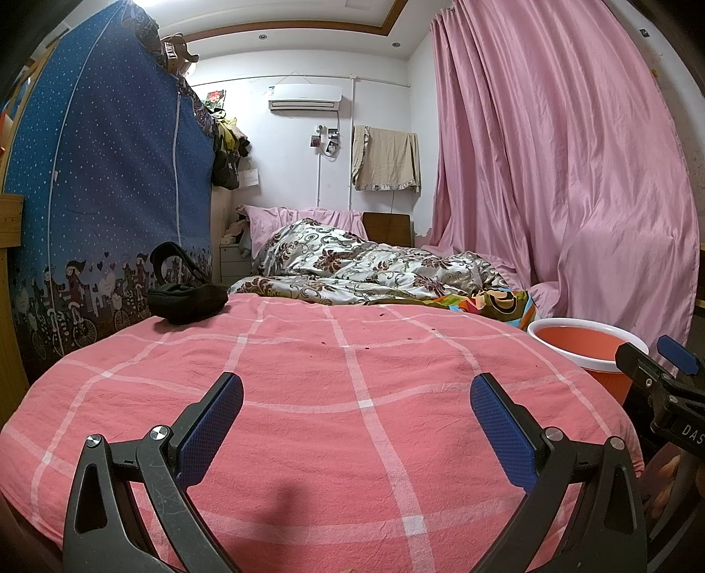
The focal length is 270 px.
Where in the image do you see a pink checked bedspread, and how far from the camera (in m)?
(309,397), 0.19 m
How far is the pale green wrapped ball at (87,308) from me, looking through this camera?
No pale green wrapped ball in this image.
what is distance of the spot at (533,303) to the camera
0.84 m.
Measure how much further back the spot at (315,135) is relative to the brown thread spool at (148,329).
No brown thread spool in this image.
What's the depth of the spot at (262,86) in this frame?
2.30 m.
